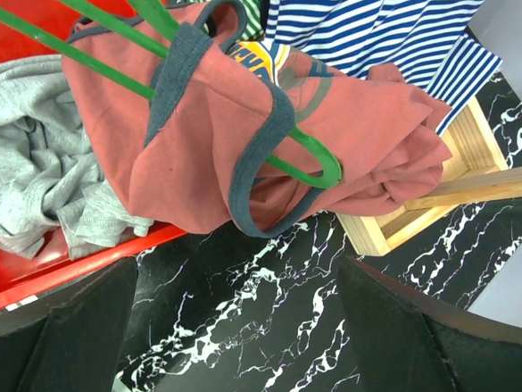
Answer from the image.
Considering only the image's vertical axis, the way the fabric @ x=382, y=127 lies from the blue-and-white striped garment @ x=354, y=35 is down.
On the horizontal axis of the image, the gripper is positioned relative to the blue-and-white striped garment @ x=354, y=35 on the left.
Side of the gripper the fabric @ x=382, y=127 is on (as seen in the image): right
